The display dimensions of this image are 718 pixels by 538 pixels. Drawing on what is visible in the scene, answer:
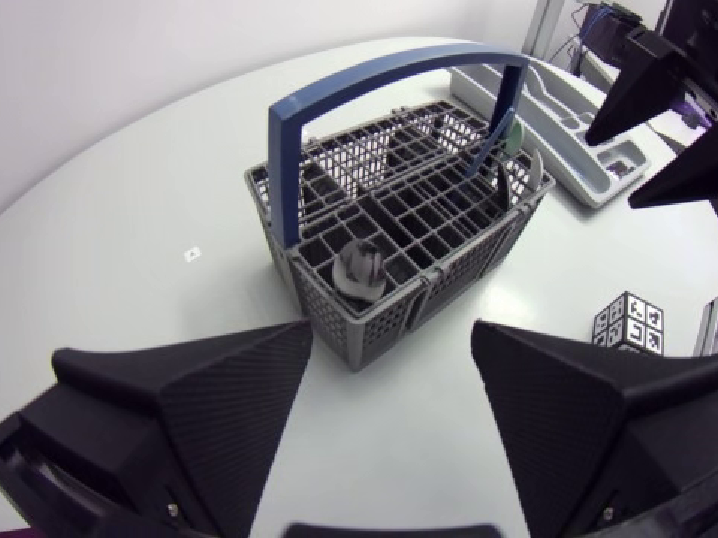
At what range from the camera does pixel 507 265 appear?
0.347 meters

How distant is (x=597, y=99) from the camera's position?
0.634 metres

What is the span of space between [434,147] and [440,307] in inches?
5.58

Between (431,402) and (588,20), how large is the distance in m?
1.515

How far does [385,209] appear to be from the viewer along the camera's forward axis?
0.725ft

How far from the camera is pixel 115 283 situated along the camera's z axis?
31.4cm

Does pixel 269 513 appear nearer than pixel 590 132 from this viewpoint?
No

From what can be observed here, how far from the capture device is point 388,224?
0.223m

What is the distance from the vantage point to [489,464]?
0.238 meters

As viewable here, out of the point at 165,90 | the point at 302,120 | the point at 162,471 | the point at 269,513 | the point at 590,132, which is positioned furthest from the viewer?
the point at 165,90

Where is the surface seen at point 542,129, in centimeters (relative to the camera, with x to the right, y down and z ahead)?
(30.3, -23.2, 47.1)

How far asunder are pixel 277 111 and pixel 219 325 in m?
0.225

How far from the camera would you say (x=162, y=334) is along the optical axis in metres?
0.290

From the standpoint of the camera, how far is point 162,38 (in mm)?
415

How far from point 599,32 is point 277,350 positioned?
1.501m

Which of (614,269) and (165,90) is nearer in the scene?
(614,269)

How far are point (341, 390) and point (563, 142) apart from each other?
1.604ft

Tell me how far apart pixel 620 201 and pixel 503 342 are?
1.719 ft

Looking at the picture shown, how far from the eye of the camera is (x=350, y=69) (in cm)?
14.7

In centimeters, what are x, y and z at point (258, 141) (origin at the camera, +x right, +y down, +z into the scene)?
(-14.7, -17.9, 44.4)

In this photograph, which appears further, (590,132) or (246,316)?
(246,316)

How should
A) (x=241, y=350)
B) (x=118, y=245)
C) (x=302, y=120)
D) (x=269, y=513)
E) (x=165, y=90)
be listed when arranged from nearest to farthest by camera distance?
1. (x=241, y=350)
2. (x=302, y=120)
3. (x=269, y=513)
4. (x=118, y=245)
5. (x=165, y=90)

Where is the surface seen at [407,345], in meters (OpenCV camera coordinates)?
(0.043, 0.070, 0.297)
